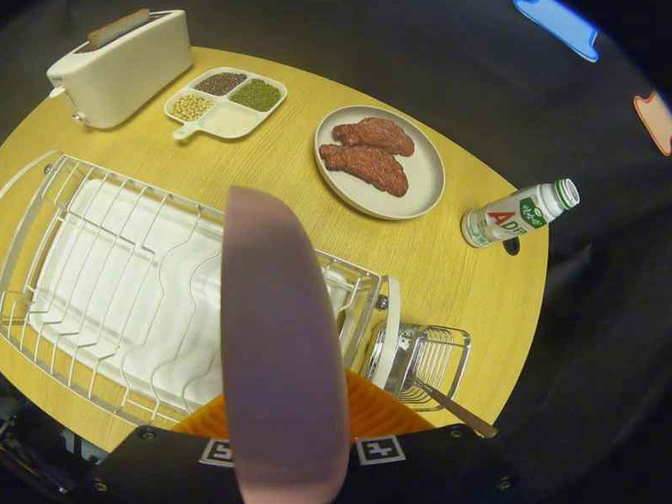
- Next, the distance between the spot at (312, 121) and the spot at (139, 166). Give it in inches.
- Best guess: 10.2 inches.
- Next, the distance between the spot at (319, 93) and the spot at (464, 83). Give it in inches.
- Best guess: 10.1 inches.
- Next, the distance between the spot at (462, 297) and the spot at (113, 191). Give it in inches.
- Best guess: 19.7 inches.
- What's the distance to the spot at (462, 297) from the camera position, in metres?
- Depth: 0.372 metres.
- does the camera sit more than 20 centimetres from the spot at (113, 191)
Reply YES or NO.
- YES
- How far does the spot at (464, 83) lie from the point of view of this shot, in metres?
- 0.355 metres.
